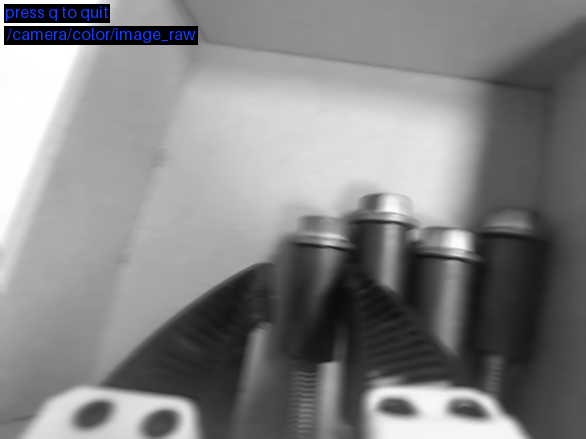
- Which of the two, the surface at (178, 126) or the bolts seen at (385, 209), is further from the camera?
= surface at (178, 126)
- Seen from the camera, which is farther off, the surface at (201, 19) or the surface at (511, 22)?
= surface at (201, 19)
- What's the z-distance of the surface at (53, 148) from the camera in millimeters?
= 131
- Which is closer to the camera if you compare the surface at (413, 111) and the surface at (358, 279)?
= surface at (358, 279)
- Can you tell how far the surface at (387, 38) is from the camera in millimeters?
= 164
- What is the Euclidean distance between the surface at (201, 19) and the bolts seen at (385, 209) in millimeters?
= 118
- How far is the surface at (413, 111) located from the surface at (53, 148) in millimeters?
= 131
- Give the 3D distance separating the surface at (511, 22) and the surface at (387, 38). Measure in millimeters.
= 44
